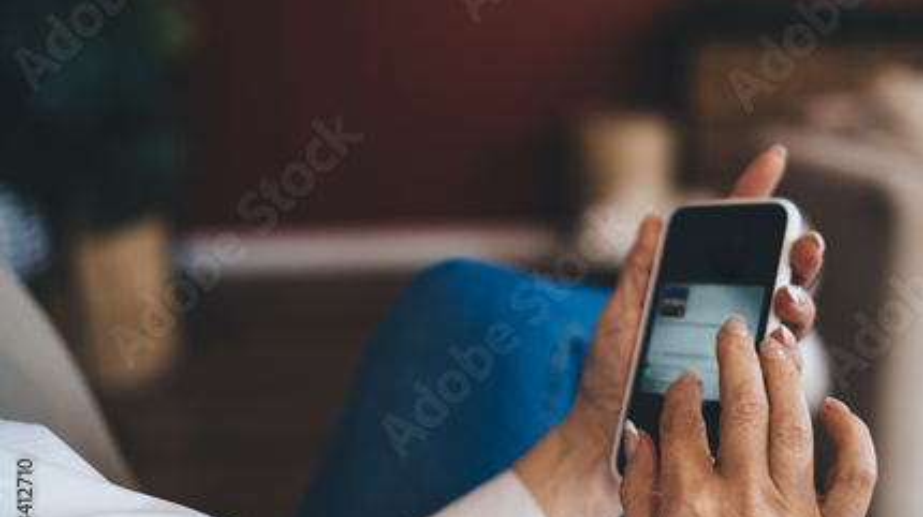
farther item, the plant pot vs the armchair armrest = the plant pot
the plant pot measured length = 0.32 m
the plant pot real width = 0.21 m
